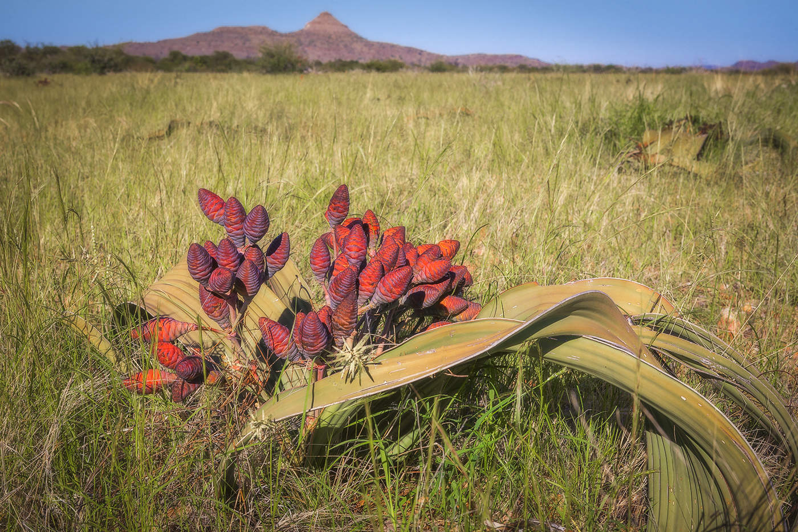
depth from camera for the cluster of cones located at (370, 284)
50.5 centimetres
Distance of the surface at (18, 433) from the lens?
58.2 centimetres
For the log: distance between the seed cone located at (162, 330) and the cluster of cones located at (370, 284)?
24.0 centimetres
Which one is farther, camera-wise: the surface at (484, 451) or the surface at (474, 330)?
the surface at (484, 451)
